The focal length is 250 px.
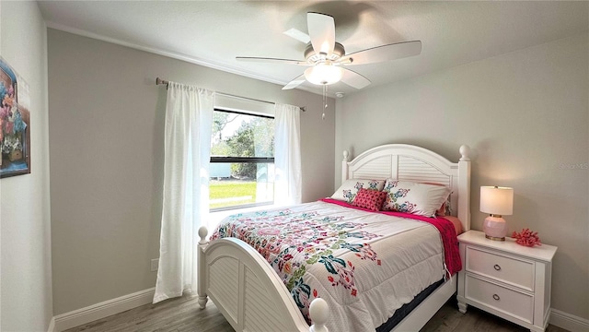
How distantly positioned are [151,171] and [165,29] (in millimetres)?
1260

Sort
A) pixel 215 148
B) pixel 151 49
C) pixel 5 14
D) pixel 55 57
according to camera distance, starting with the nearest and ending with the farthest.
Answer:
pixel 5 14 < pixel 55 57 < pixel 151 49 < pixel 215 148

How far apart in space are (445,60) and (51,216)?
12.6 feet

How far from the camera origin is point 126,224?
228 centimetres

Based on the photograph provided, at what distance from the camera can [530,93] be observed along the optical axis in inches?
88.4

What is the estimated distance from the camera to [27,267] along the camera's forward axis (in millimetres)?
1398

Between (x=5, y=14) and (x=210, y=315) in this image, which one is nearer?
(x=5, y=14)

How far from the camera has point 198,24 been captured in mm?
1929

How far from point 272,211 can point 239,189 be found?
818 millimetres

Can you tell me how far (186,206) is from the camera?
8.18 feet

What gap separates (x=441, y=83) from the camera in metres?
2.83

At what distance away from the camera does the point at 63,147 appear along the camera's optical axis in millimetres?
1997

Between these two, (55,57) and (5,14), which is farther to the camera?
(55,57)

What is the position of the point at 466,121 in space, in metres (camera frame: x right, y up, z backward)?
(1.84, 0.48, -2.65)

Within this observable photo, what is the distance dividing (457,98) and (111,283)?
390cm

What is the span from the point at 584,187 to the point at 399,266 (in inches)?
69.6

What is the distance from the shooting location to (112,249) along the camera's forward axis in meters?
2.21

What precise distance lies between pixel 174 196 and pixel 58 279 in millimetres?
1041

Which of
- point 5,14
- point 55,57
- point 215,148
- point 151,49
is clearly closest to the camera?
point 5,14

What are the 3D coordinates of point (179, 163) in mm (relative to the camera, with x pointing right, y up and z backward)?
(-1134, 23, -2443)

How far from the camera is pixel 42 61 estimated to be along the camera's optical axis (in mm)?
1847

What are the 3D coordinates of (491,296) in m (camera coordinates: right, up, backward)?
(1.66, -1.10, -2.08)

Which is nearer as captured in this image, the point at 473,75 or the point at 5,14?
the point at 5,14
